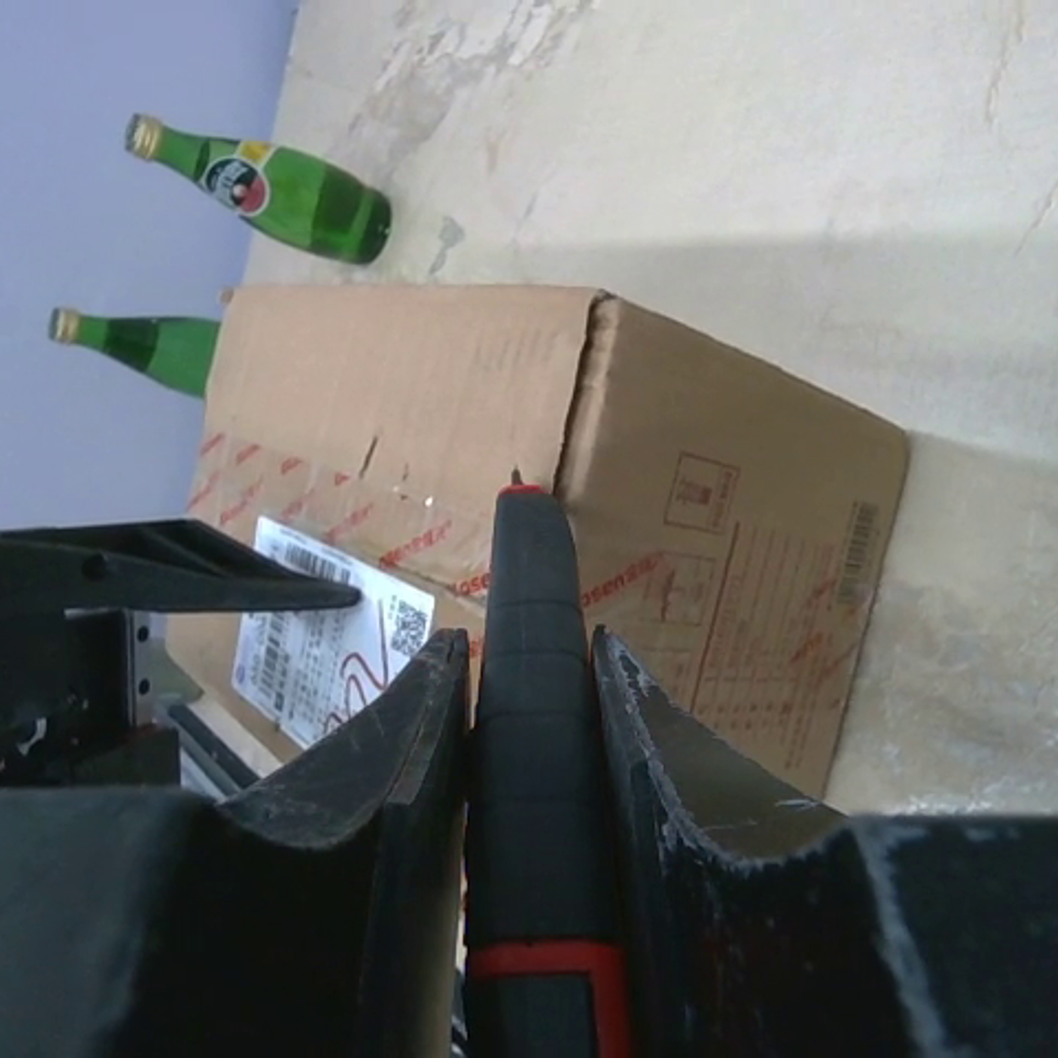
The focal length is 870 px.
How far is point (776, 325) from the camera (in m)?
0.407
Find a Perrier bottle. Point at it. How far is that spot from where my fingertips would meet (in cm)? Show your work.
Where the fingertips would meet: at (531, 647), depth ≈ 14.9 cm
Perrier bottle: at (294, 197), depth ≈ 61.5 cm
Ahead = object depth − fingertip depth = 61.5 − 14.9 = 46.6 cm
Right of the fingertips ≈ -17.4 cm
Down from the fingertips ≈ -26.4 cm
Distance = √(ahead² + right² + down²) = √(46.6² + (-17.4)² + (-26.4)²) = 56.3 cm
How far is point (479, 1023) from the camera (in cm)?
8.8
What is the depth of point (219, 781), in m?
0.792
